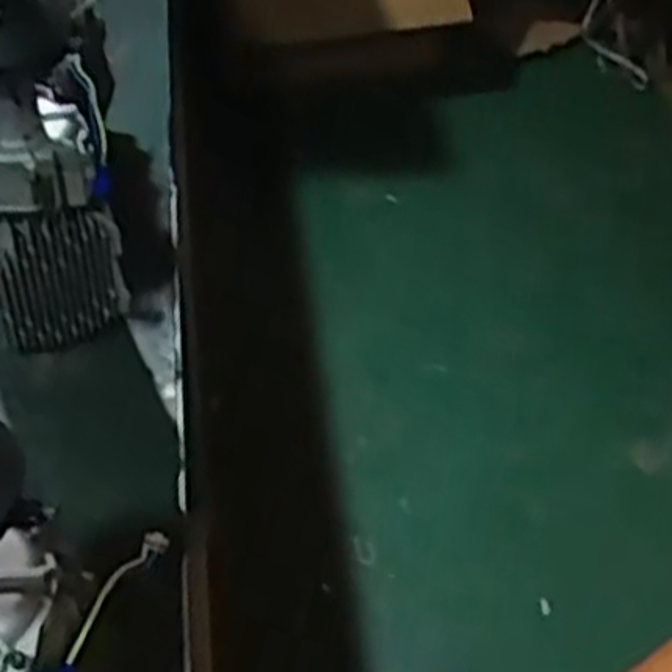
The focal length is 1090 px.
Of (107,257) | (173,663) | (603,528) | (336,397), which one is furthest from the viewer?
(336,397)

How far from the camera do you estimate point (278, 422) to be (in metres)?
1.859

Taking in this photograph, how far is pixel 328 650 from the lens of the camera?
1617 mm

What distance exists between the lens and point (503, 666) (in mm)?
1669

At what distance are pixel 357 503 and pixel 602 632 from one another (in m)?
0.437

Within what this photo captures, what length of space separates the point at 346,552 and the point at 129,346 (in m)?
0.757

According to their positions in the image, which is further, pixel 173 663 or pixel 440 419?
pixel 440 419

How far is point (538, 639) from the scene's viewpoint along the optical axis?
5.528ft

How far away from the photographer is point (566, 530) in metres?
1.780

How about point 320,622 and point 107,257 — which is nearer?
point 107,257

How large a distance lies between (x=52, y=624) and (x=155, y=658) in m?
0.244

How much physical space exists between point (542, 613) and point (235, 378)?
2.109ft

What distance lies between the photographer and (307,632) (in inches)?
63.70

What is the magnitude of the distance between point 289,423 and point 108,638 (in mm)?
1058

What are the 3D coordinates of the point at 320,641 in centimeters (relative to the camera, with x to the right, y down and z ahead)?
(-2.2, 44.9, 161.7)

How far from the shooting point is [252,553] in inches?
65.08

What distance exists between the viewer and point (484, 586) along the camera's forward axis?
1.720 meters

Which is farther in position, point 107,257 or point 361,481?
point 361,481

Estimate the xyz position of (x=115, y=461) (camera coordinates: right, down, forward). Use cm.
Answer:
(-19.9, 11.3, 100.7)

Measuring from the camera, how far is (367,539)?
68.43 inches

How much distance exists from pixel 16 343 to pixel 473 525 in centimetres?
95.6

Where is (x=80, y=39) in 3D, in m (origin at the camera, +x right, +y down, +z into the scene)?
(-0.273, -0.318, 1.189)

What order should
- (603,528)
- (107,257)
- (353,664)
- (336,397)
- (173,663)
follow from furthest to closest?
1. (336,397)
2. (603,528)
3. (353,664)
4. (107,257)
5. (173,663)
